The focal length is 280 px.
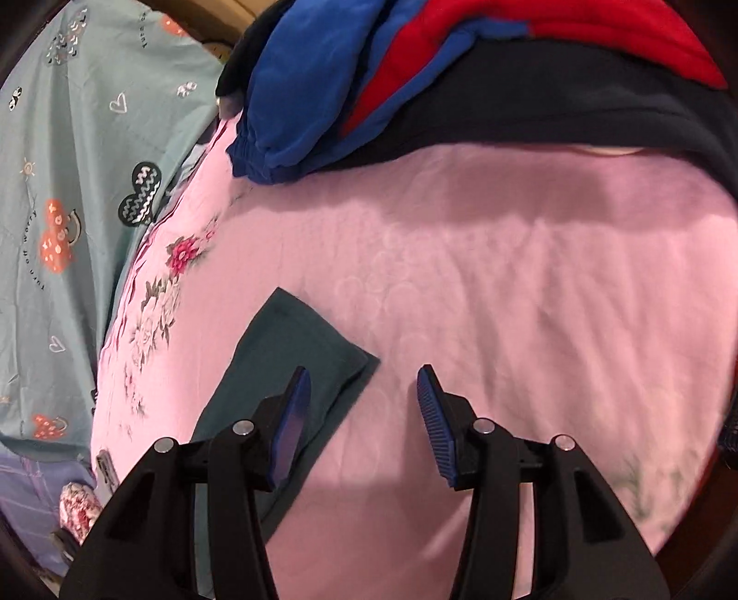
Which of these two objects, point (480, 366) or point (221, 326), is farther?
point (221, 326)

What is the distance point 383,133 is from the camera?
0.207 metres

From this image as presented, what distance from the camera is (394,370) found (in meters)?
0.146

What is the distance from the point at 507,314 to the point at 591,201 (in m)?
0.074

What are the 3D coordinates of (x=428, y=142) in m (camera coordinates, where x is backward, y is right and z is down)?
(-0.193, 0.050, -0.124)

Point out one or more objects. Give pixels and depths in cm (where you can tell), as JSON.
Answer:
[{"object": "teal patterned quilt", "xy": [69, 184]}, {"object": "pants", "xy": [295, 364]}, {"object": "sheet", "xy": [530, 300], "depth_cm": 11.3}]

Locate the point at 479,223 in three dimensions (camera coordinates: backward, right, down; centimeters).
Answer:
(-14.7, 6.5, -4.5)

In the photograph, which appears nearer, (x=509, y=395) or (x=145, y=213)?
(x=509, y=395)

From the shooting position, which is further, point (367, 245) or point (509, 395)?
point (367, 245)

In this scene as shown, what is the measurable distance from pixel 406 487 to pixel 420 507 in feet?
0.042

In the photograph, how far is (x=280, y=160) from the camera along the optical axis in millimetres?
245

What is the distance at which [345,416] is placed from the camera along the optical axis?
148mm

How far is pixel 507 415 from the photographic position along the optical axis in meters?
0.101

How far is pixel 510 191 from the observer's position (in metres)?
0.139

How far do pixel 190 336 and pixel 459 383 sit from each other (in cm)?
29.0

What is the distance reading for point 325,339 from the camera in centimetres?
17.3

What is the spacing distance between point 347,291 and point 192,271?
268mm

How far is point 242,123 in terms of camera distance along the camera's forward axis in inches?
11.25
